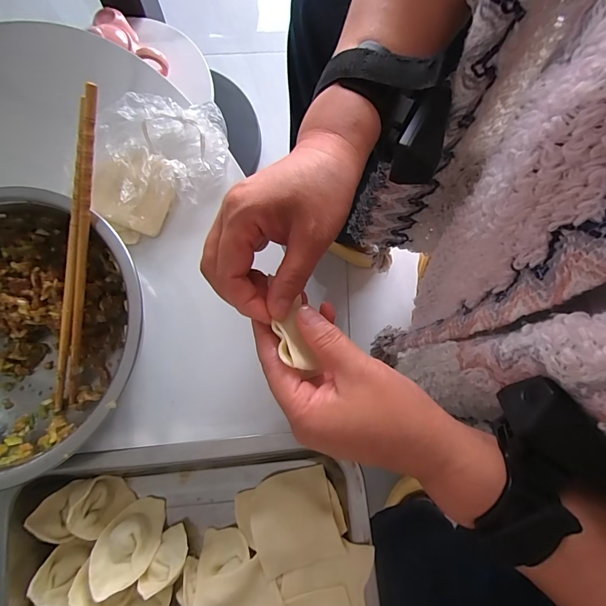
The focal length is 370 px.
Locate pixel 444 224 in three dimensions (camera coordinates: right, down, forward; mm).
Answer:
(157, -87, 410)

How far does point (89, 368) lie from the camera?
0.311 m

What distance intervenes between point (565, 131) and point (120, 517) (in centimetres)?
36.3

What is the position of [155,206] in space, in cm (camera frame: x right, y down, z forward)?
(-13.0, -8.5, 32.6)

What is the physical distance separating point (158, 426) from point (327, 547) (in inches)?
6.12

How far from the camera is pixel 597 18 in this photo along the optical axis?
6.44 inches

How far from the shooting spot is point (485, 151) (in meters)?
0.328

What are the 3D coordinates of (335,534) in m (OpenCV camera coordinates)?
(0.022, 0.156, 0.247)

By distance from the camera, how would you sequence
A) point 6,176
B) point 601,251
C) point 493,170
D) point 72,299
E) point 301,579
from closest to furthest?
point 601,251 → point 493,170 → point 301,579 → point 72,299 → point 6,176

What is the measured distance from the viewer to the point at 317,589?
9.60 inches

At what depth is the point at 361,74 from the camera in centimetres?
22.1

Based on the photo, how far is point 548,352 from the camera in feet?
0.611

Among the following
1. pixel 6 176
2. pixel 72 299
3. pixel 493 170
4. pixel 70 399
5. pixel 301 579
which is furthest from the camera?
pixel 6 176

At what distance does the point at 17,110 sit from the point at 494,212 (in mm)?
590

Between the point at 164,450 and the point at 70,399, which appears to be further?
the point at 70,399

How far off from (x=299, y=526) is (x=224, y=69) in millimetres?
906

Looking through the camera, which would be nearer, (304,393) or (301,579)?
(304,393)

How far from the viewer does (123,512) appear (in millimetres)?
277

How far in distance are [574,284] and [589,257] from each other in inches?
0.62

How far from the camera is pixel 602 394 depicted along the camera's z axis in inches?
6.42

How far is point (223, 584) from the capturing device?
24.4cm

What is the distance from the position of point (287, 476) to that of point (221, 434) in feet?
0.200

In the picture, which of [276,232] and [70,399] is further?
[70,399]
